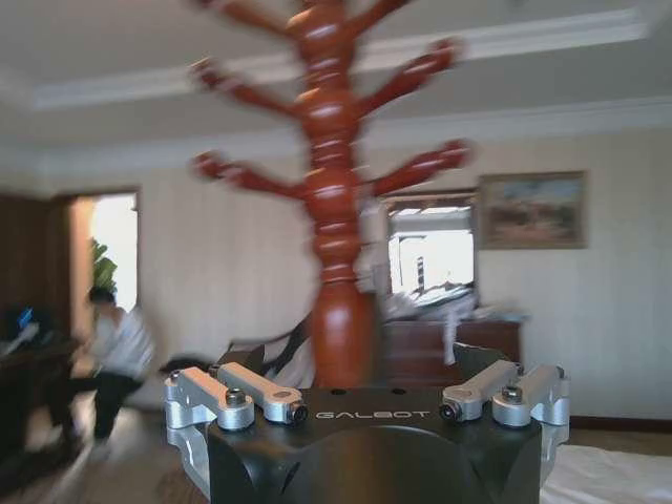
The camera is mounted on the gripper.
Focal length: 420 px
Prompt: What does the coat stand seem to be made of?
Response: Polished, reddish-brown wood.

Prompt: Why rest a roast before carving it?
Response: Resting lets the juices settle, so the meat stays moist when it is cut.

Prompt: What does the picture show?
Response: A robot gripper faces a reddish-brown coat stand in a room with a framed picture, a mirror and a person sitting on the left.

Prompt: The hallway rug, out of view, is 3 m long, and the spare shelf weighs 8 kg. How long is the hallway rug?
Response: The hallway rug is 3 m long.

Prompt: How far into the scene is pixel column 578, row 347, counting from the camera in centimetres? Tell me briefly.
Response: About 319 cm from the camera.

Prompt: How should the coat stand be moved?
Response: Grip it firmly by the central post and keep it upright so it doesn't tip over.

Prompt: Can you tell me whether pixel column 408, row 151 or the coat stand at column 334, row 209 is closer to the camera? Answer in a sentence.
Response: The coat stand at column 334, row 209 is closest.

